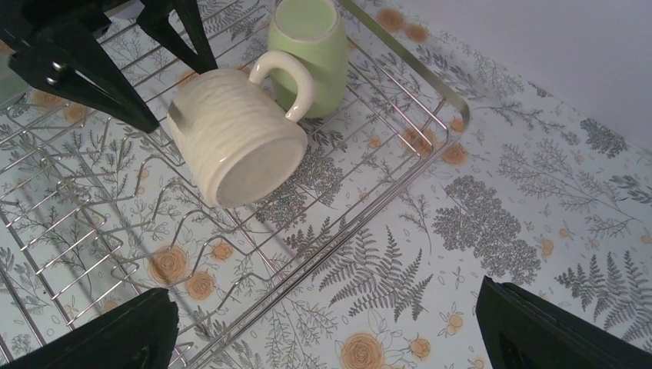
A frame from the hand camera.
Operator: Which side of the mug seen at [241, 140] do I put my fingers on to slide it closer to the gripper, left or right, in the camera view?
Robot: left
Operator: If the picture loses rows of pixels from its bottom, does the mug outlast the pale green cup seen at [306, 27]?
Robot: no
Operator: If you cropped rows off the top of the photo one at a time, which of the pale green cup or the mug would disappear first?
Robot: the pale green cup
